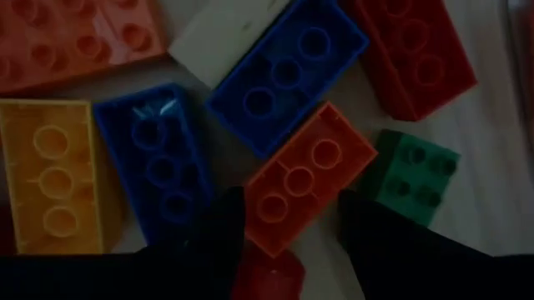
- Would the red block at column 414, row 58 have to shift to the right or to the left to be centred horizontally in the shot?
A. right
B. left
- B.
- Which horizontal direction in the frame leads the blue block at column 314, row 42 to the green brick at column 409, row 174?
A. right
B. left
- A.
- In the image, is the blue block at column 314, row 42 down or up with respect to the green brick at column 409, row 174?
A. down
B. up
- B.
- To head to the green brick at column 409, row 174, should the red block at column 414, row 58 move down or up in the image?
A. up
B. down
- B.
